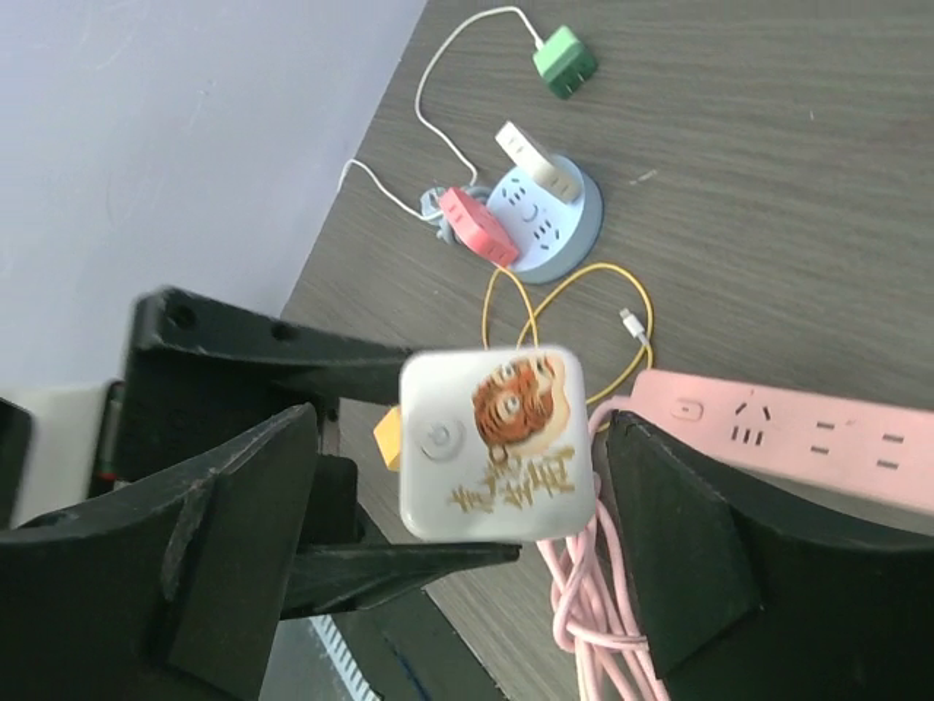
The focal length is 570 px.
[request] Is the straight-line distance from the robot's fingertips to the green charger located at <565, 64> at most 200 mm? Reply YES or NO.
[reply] NO
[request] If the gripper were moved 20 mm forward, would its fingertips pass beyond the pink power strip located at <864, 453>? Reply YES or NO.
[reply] NO
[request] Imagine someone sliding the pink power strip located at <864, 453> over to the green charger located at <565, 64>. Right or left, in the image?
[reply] left
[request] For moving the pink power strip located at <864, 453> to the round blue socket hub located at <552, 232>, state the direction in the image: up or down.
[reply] up
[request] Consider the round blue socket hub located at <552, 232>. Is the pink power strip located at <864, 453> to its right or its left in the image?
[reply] right
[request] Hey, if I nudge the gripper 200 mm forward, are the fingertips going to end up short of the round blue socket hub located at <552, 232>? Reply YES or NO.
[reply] YES
